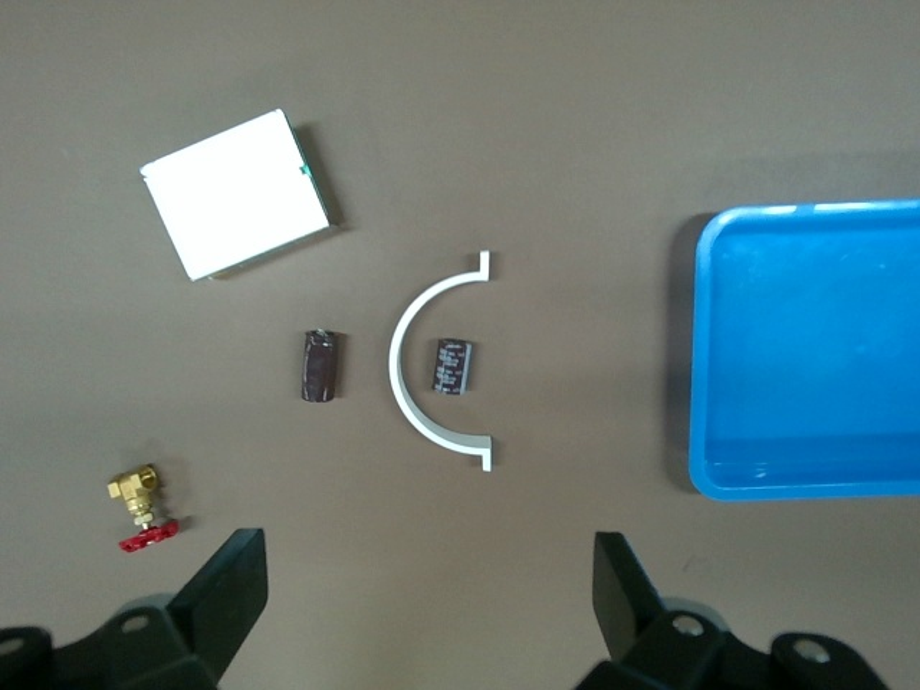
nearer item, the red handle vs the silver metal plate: silver metal plate
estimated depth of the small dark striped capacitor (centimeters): 49.2
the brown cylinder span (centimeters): 6.4
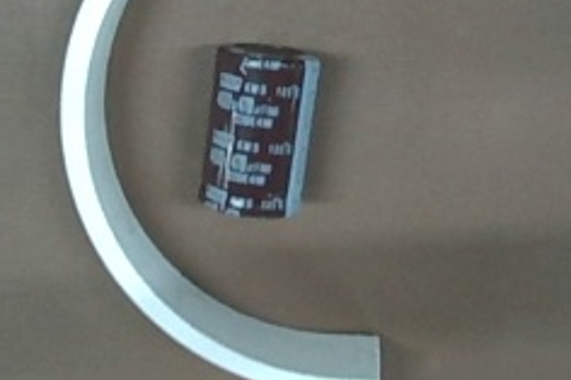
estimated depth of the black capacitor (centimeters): 26.1
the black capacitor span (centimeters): 4.8
